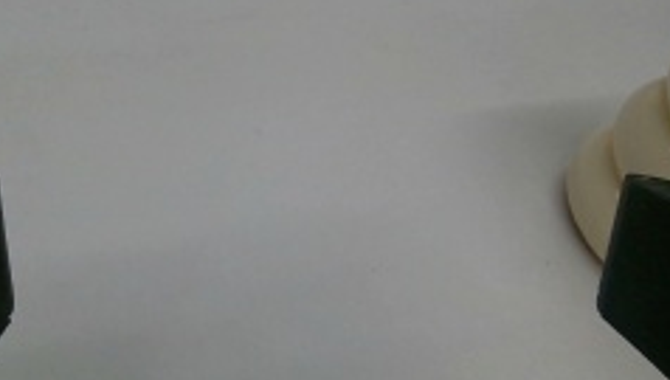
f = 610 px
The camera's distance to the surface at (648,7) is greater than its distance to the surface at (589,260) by 17.6 centimeters.
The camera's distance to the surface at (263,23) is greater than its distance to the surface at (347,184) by 4.3 centimeters.
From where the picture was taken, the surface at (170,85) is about 26.9 centimeters away.
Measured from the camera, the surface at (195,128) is 26.0 centimeters away.
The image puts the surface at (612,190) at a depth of 28.2 centimeters.
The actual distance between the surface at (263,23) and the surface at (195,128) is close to 8.5 centimeters.
